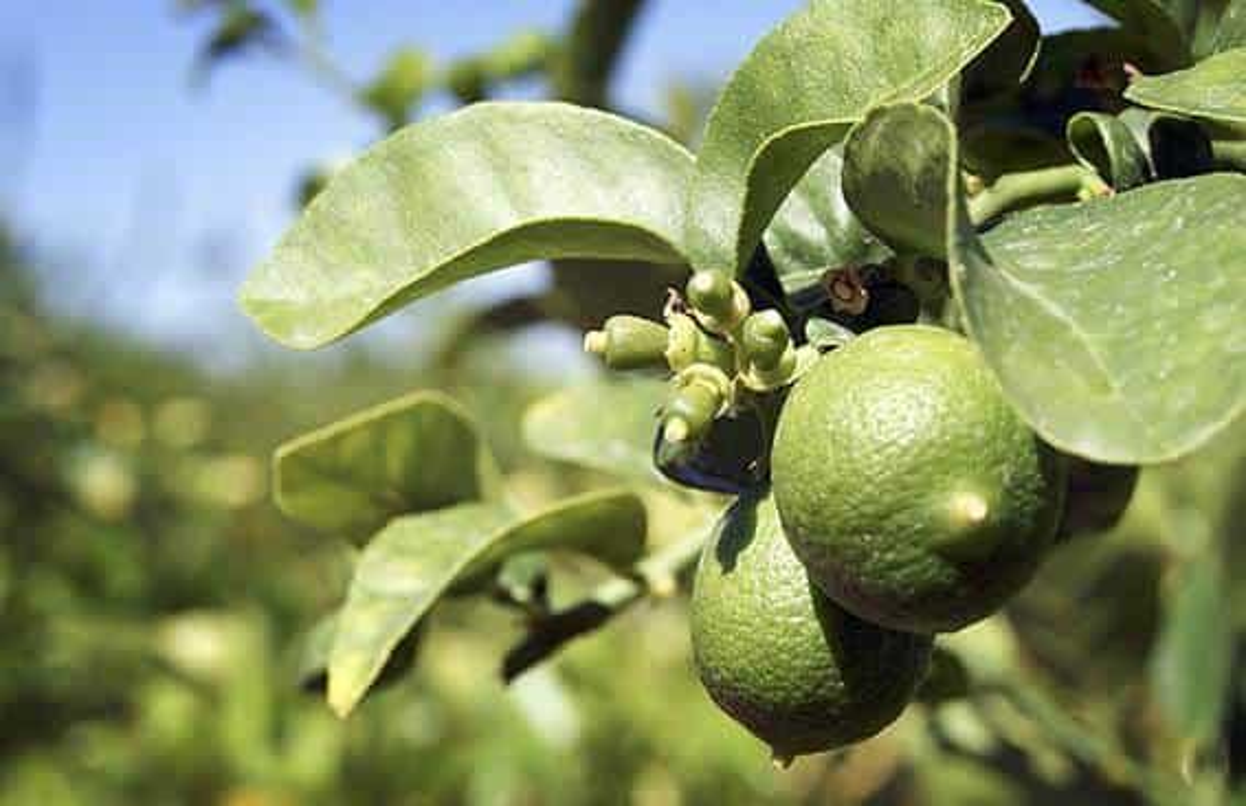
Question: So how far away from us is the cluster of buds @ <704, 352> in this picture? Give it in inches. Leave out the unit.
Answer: 14.7

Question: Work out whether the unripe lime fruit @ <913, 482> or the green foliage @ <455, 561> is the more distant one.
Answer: green foliage

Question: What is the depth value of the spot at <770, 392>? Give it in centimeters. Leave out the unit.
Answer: 37.7

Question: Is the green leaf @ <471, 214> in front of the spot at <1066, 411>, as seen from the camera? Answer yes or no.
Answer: no

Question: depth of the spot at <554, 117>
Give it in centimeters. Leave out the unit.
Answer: 39.3

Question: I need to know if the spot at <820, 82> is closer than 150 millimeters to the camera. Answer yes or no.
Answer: no

